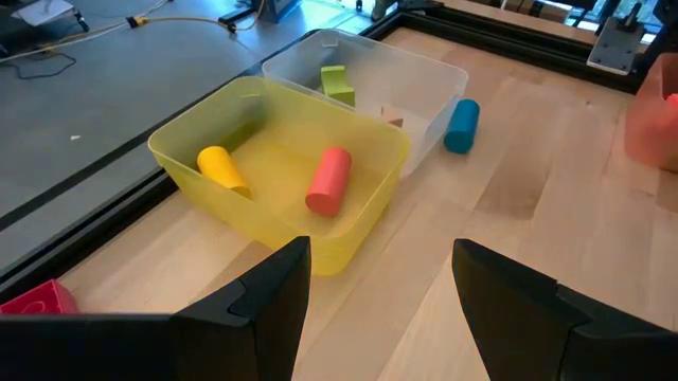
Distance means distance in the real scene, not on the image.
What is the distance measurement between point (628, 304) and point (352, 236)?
0.709 ft

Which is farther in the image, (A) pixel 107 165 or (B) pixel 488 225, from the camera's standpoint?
(A) pixel 107 165

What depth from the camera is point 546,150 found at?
1.216ft

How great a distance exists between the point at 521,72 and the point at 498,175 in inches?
8.79

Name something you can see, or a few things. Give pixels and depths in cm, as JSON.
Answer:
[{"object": "yellow bin", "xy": [350, 229], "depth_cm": 23.1}]

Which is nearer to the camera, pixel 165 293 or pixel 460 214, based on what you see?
pixel 165 293

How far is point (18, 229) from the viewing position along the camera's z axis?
133.3 cm

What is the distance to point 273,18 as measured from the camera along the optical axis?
2.60 meters

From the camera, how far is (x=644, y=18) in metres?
0.52

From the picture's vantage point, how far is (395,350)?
23.2 centimetres

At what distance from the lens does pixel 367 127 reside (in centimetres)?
29.9

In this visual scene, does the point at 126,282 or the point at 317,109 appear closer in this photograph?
the point at 126,282

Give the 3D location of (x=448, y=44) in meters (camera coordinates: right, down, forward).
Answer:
(0.165, -0.232, 0.529)

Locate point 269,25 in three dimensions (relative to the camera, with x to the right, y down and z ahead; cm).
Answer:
(-54.6, -126.9, 257.2)

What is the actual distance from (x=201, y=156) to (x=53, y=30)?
9.861 ft

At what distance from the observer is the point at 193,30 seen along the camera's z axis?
2500mm

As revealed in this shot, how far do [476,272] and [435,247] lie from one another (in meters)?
0.21

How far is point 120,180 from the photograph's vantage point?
1508 millimetres
